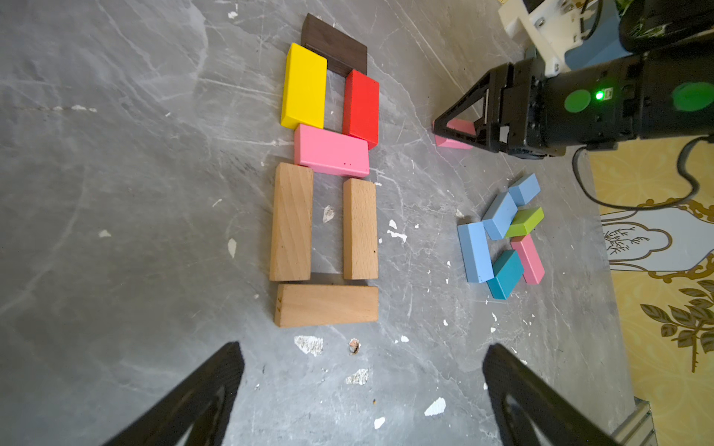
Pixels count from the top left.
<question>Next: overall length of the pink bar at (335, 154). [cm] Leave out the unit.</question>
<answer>6.1</answer>
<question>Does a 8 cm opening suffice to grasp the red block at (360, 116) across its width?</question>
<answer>yes</answer>
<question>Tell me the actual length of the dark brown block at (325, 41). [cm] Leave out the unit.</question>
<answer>6.1</answer>
